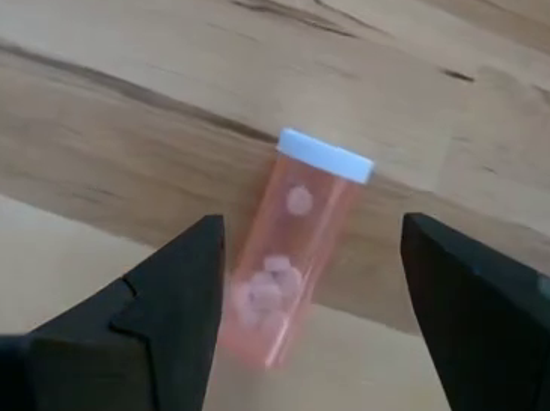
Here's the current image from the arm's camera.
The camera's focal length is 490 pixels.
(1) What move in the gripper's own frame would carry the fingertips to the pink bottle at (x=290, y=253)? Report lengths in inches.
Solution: left 0.2 inches, down 1.0 inches and forward 1.3 inches
